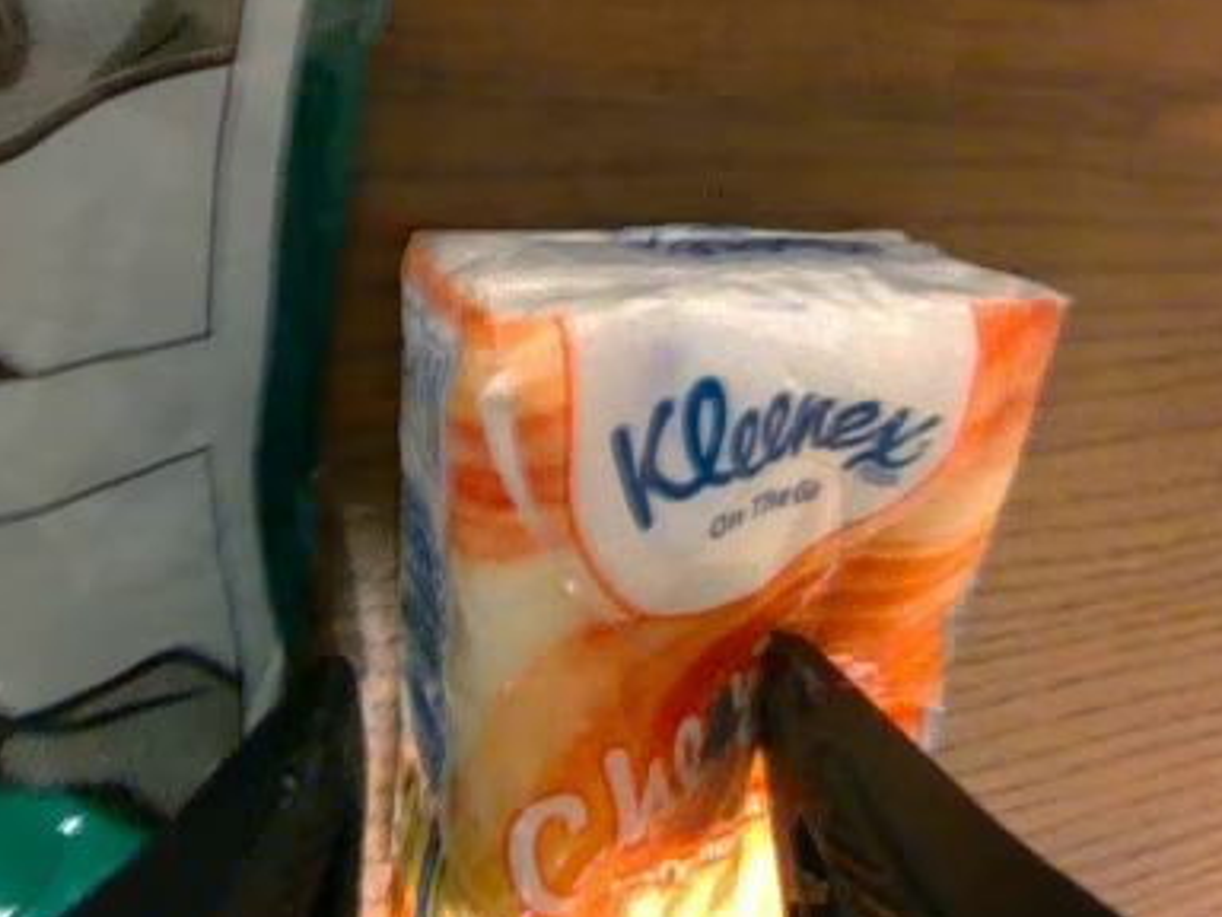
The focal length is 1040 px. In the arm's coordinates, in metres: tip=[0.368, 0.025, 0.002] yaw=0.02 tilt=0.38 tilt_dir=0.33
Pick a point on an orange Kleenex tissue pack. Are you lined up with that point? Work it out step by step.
Orange Kleenex tissue pack: at (708, 523)
Spot straight below the gripper: (535, 737)
Gap right in the picture ≈ 0.008 m
Gap up in the picture ≈ 0.028 m
Picture right, in the arm's axes = (cos(yaw), sin(yaw)) = (cos(0.02), sin(0.02)) = (1.000, 0.020)
Picture up, in the arm's axes = (-sin(yaw), cos(yaw)) = (-0.020, 1.000)
Move = gap right * picture right + gap up * picture up = 0.008 * (1.000, 0.020) + 0.028 * (-0.020, 1.000) = (0.007, 0.028) m
Goal = tip + move = (0.368, 0.025) + (0.007, 0.028) = (0.375, 0.053) m
Length of the move = sqrt(0.007^2 + 0.028^2) = 0.029 m
Lined up (within 0.02 m)? 0.029 >= 0.02, so no
